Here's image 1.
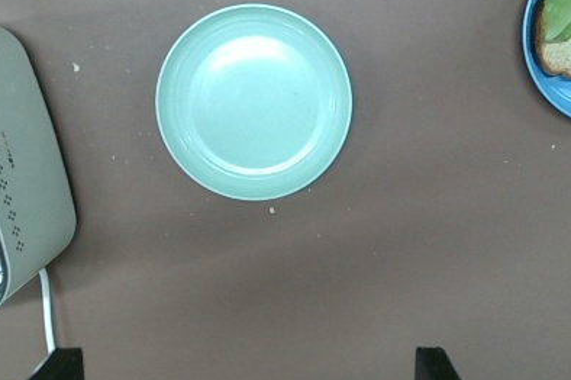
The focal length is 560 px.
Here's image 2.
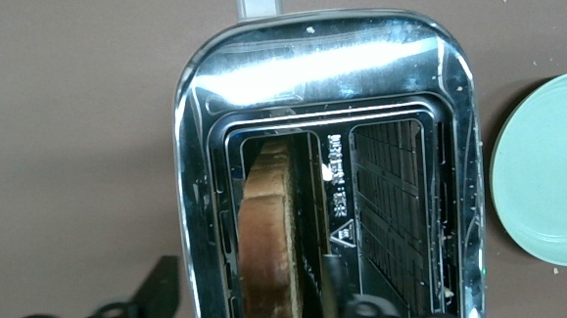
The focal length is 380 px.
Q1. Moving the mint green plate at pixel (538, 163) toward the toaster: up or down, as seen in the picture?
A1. Up.

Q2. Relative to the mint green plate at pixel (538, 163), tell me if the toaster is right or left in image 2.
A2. Left.

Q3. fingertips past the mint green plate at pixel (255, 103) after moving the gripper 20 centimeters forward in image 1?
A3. No.

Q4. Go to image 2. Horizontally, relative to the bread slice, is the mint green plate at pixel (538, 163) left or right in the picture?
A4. Right.

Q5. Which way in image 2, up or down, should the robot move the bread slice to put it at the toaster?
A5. Up.

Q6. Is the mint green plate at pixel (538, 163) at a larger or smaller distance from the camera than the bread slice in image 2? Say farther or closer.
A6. Farther.

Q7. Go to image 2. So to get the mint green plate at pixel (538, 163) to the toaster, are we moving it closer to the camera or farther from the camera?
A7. Closer.

